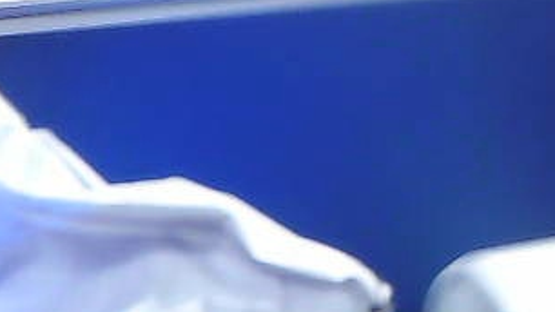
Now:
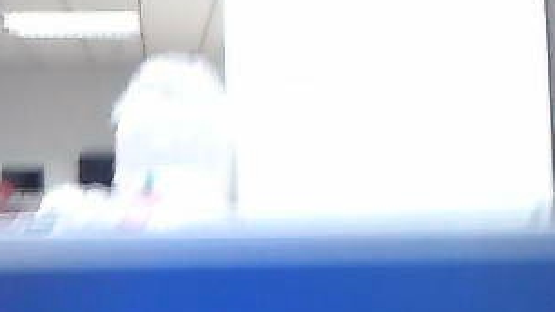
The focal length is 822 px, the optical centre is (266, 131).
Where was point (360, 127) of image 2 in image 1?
out of view
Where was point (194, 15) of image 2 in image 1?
out of view
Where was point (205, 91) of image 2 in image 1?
out of view
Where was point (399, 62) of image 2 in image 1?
out of view
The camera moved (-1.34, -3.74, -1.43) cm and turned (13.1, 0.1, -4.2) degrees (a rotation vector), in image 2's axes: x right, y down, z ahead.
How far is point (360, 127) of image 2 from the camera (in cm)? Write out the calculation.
Same point in image 1: out of view, so can't triangulate
Depth by eye ≈ 161.9 cm
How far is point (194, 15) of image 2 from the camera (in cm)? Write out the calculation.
Same point in image 1: out of view, so can't triangulate
Depth by eye ≈ 513.0 cm
